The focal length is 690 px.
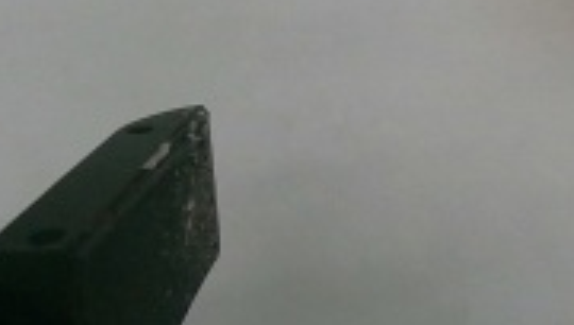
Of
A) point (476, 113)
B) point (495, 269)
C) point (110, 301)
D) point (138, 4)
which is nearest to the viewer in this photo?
point (110, 301)

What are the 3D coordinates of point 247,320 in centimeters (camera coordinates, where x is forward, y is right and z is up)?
(15.7, -0.8, -3.4)

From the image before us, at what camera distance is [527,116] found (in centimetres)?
17.7

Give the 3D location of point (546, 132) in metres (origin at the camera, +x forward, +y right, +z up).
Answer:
(0.174, 0.068, 0.008)

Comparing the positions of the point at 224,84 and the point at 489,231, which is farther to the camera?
the point at 224,84

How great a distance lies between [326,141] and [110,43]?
0.065 meters

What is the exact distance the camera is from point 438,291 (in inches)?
6.17

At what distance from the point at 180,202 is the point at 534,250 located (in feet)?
0.333

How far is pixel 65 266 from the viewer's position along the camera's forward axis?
0.223ft

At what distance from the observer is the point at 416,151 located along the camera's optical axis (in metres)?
0.174

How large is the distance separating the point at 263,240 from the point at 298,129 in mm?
31

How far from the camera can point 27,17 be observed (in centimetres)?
19.9

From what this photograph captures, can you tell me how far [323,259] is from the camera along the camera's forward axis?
0.533 feet

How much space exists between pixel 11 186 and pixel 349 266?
8.1 cm

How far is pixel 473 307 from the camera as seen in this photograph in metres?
0.155

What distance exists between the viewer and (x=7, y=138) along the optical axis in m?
0.182

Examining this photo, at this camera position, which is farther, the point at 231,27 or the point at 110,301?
the point at 231,27

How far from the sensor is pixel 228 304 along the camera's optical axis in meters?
0.159

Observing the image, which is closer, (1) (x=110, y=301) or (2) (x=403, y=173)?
(1) (x=110, y=301)

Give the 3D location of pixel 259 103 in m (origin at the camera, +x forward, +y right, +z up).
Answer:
(0.183, -0.006, 0.015)

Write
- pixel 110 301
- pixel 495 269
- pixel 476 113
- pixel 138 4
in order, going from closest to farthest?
1. pixel 110 301
2. pixel 495 269
3. pixel 476 113
4. pixel 138 4

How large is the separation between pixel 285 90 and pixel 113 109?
0.043m

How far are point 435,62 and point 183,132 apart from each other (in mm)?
113
